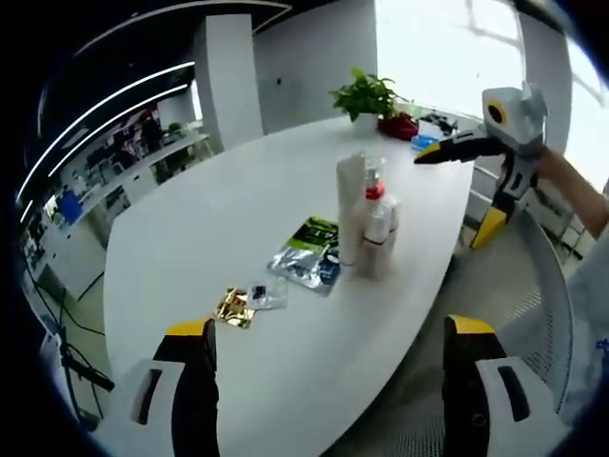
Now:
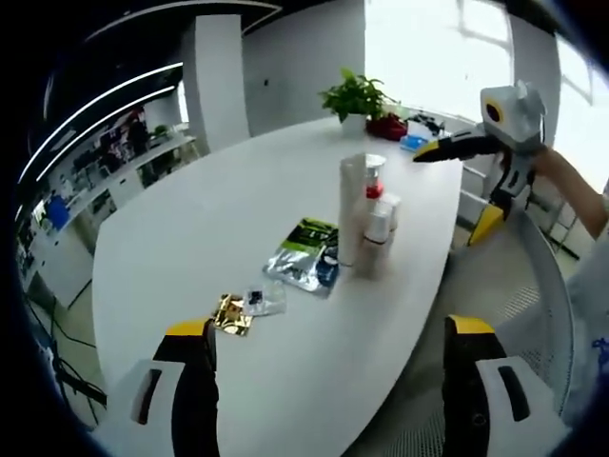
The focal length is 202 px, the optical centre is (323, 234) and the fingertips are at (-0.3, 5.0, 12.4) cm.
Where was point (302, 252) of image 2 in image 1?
[306, 250]
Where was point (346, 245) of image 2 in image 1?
[347, 244]
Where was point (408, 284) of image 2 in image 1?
[410, 284]
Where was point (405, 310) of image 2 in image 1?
[405, 310]
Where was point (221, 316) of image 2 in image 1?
[225, 309]
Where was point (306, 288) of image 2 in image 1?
[308, 286]
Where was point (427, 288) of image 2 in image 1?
[429, 288]
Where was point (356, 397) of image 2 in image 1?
[349, 392]
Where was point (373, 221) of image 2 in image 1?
[372, 222]
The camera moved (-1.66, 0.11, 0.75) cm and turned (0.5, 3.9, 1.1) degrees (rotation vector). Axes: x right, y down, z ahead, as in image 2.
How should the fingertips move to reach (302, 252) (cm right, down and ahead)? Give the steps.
Same point in image 1: (306, 250)
Lens distortion: too large to triangulate
Estimated depth ≈ 34.4 cm
Right of the camera = (x − centre x) × depth / focal length = (302 − 323) × 34.4 / 202 = -3.6 cm
Down from the camera = (y − centre y) × depth / focal length = (252 − 234) × 34.4 / 202 = 3.1 cm
Offset = (right, down, depth) − fingertips = (-3.6, 3.1, 34.4) − (-0.3, 5.0, 12.4) = (-3.3, -1.9, 22.0) cm
Would the fingertips close on that exact spot? no
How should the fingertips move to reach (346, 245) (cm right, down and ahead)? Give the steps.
Same point in image 1: (347, 244)
Lens distortion: small
Corrected for the turn = (347, 244) rotated by (-0.5, -3.9, -1.1) degrees = (333, 245)
Parallax in x = 333 − 346 = -13 px
Pixels from centre = 333 − 323 = 10 px
Depth = (focal length × move right − pixels from centre × move ahead) / parallax = (202 × (-1.66) − 10 × 0.75) / (-13) = (-335.32 − 7.5) / (-13) = -342.82 / (-13) = 26.4 cm
Right of the camera = (x − centre x) × depth / focal length = (346 − 323) × 26.4 / 202 = 3.0 cm
Down from the camera = (y − centre y) × depth / focal length = (245 − 234) × 26.4 / 202 = 1.4 cm
Offset = (right, down, depth) − fingertips = (3.0, 1.4, 26.4) − (-0.3, 5.0, 12.4) = (3.3, -3.6, 14.0) cm
Would the fingertips close on that exact spot? no
